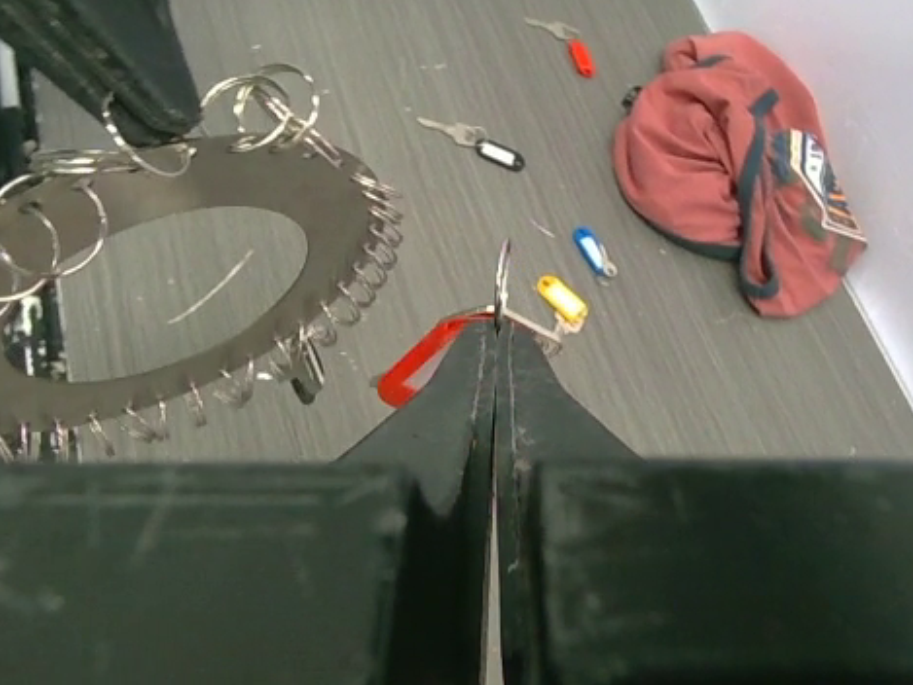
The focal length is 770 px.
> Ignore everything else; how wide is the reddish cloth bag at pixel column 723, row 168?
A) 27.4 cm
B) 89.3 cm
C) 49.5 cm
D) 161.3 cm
A)
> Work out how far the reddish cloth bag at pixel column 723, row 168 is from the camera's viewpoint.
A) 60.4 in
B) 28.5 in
B)
